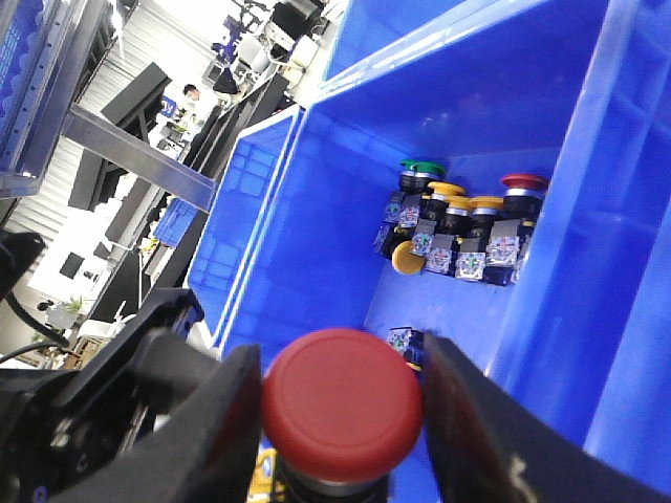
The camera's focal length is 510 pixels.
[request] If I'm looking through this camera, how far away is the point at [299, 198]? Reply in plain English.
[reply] Relative to the camera, the point at [299, 198] sits at a depth of 0.562 meters.
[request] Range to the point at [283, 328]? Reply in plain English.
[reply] The photo places the point at [283, 328] at a depth of 0.559 meters.
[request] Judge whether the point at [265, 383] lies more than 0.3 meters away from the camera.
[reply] no
